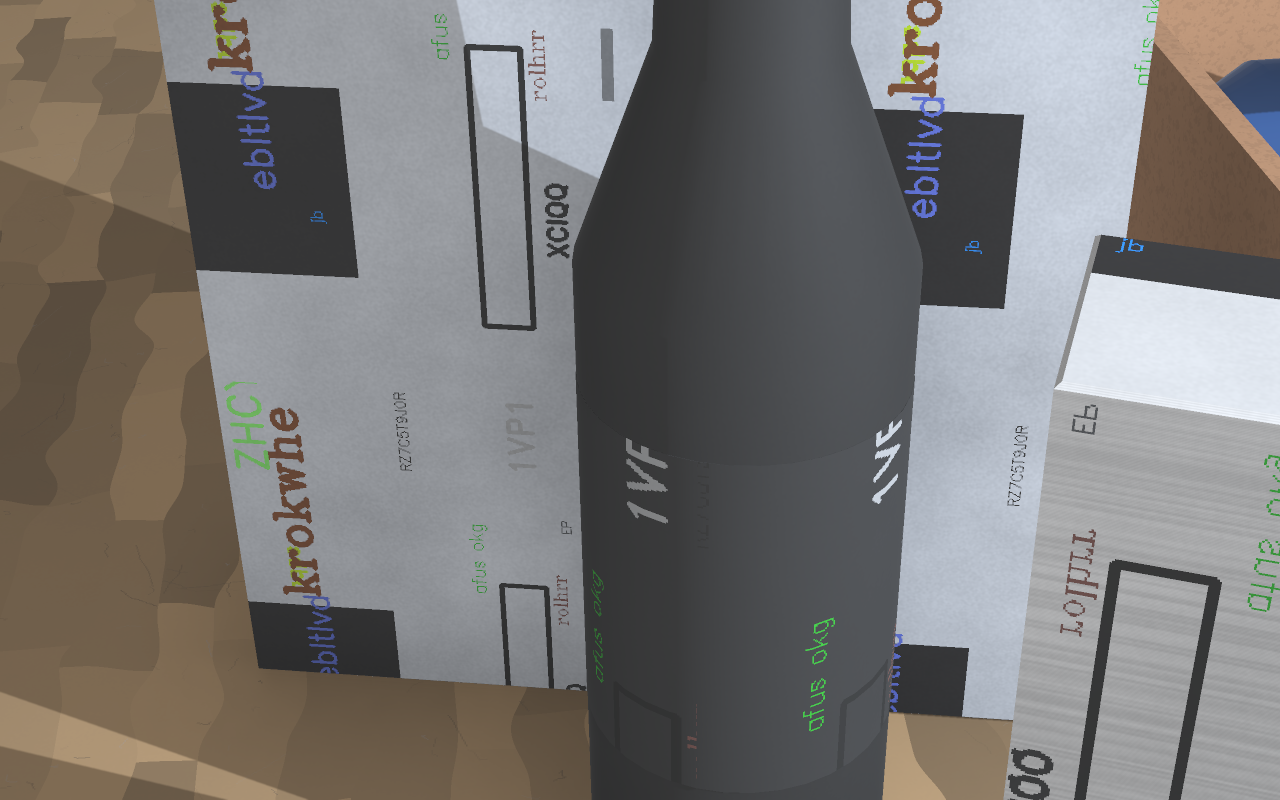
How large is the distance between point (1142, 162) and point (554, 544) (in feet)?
0.55

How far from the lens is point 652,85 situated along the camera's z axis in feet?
1.05

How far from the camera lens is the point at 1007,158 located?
1.216 feet

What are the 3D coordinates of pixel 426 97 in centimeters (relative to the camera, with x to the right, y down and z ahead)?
(-4.0, -5.7, 37.7)

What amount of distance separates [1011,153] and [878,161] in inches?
2.12

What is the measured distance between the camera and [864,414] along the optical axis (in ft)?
1.10

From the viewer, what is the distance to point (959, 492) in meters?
0.41

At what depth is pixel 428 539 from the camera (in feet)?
1.43

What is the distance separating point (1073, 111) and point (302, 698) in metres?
0.22

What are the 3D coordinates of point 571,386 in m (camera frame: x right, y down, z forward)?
(-0.014, -0.003, 0.410)

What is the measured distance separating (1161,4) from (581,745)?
356 mm

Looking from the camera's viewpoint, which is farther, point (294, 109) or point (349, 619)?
point (349, 619)

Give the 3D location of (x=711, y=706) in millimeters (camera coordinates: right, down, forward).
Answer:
(13, 55, 363)

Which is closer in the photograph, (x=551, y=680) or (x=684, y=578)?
(x=684, y=578)

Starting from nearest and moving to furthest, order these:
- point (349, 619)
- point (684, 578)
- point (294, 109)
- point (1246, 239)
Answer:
point (684, 578) < point (294, 109) < point (1246, 239) < point (349, 619)

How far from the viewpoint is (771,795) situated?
37.6 centimetres

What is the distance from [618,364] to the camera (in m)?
0.33

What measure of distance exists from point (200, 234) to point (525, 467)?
3.24 inches

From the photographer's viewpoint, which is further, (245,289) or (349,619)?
(349,619)

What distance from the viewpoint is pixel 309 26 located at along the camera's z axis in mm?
372

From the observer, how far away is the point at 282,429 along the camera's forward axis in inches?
16.72

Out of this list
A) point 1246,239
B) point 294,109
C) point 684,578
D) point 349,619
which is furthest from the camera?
point 349,619

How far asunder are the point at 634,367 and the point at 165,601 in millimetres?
200
